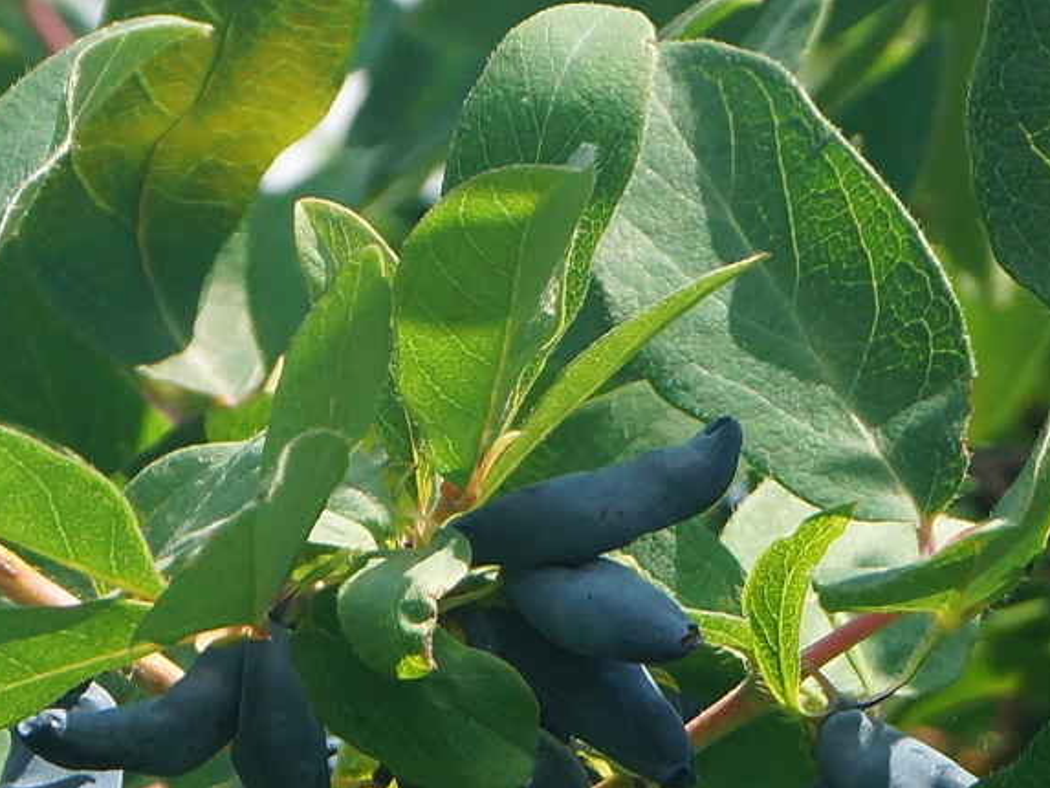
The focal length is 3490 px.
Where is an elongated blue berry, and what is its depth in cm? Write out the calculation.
Location: (605, 503)
Edges: (470, 547), (743, 446)
Span in pixels = √((743 − 470)² + (547 − 446)²) = 291 px
Physical span ≈ 2.2 cm
Distance from the camera = focal length × physical span ÷ span in pixels = 3490 × 2.2 ÷ 291 = 26.4 cm
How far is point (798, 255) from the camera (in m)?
0.28
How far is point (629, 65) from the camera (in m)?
0.27
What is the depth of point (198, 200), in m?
0.32
